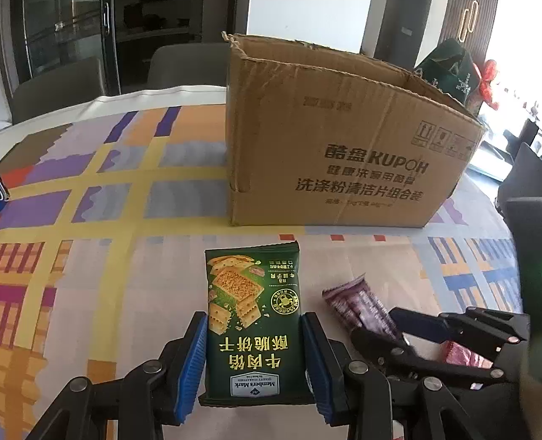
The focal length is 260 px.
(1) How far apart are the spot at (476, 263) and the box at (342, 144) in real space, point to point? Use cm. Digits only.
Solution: 25.0
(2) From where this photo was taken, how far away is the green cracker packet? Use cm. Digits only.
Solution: 10.9
